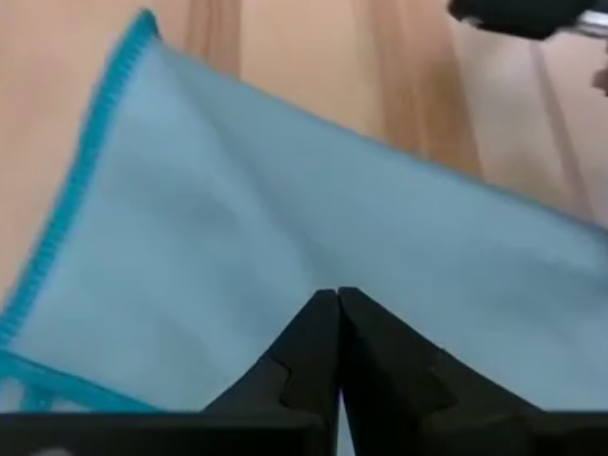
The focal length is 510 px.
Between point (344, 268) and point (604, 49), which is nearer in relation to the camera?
point (344, 268)

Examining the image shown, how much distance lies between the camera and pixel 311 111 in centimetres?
18.7

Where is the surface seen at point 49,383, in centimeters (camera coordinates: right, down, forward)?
(-5.9, 3.6, 11.7)

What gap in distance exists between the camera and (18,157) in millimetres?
153

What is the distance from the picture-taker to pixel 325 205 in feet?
0.543

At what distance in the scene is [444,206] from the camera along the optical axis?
0.182 metres

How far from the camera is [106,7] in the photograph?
186 mm

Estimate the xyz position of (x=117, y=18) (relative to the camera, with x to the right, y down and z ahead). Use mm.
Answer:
(-69, -78, 185)

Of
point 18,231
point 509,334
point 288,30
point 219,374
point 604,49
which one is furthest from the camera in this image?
point 604,49

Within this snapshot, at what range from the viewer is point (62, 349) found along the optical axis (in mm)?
118

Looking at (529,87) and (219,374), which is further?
(529,87)

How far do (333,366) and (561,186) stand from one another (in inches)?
6.47

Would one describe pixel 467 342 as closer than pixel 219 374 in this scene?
No

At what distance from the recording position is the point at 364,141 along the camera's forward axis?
0.186m

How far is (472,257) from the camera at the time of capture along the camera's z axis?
17.6 centimetres

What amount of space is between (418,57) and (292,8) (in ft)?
0.184

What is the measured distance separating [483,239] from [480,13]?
0.074 meters

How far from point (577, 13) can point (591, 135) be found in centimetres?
7.9

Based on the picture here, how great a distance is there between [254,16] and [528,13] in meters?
0.101

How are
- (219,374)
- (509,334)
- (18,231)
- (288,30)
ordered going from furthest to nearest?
1. (288,30)
2. (509,334)
3. (18,231)
4. (219,374)

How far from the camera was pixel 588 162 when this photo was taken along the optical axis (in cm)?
20.9

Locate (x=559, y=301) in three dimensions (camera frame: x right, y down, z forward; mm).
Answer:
(87, 25, 177)

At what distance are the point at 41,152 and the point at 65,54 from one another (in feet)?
0.134
